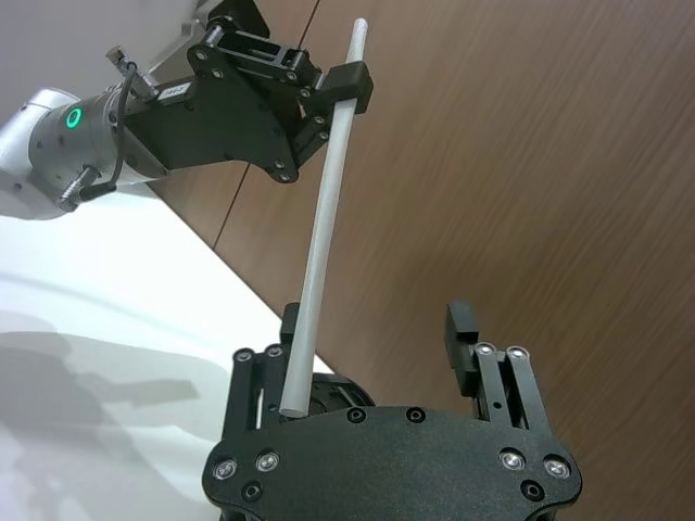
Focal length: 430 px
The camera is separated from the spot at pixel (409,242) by 0.559 m.
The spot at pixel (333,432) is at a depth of 0.116 m.
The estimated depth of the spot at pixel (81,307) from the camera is 0.509 m.
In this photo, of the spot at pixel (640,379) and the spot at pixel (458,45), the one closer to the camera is the spot at pixel (640,379).
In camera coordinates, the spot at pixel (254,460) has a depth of 0.110 m.
